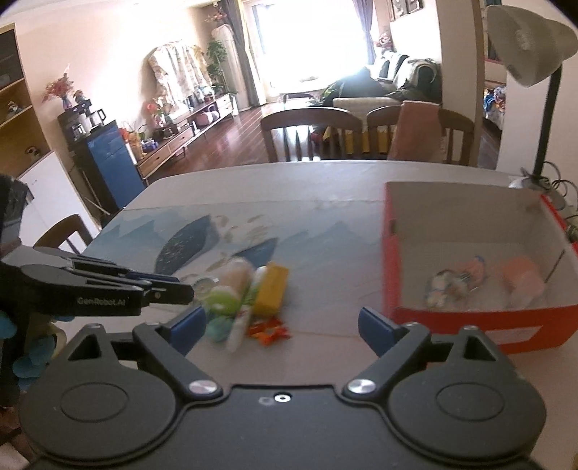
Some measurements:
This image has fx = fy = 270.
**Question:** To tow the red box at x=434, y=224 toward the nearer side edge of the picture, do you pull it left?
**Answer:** No

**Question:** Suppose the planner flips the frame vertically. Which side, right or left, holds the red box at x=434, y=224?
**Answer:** Right

